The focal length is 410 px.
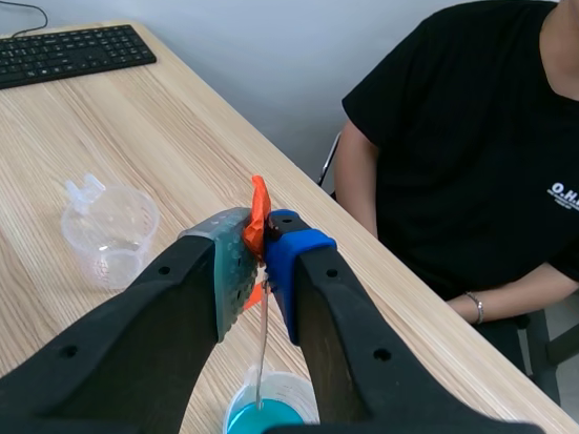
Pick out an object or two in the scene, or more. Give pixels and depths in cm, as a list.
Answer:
- orange-red tag [257, 223]: 12.5 cm

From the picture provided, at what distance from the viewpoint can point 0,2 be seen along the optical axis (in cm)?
83.8

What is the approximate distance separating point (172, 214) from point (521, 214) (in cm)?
53.6

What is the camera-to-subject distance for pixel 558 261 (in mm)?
678

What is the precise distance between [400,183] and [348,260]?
0.782 ft

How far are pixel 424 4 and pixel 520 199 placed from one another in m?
0.445

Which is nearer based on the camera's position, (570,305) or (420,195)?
(420,195)

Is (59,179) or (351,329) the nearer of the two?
(351,329)

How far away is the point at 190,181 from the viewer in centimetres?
60.2

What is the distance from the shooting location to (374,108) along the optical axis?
0.730m

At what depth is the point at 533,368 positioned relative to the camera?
123.1cm

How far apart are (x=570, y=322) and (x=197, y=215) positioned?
1.538 meters

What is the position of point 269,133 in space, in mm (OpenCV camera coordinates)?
(-50, -213, 1056)

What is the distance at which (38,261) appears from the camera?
18.65 inches

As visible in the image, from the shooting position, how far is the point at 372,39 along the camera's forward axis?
867 mm

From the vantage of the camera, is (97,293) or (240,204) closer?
(97,293)

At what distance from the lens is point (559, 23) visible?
0.526m

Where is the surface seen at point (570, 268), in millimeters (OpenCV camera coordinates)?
(478, 88, 681)
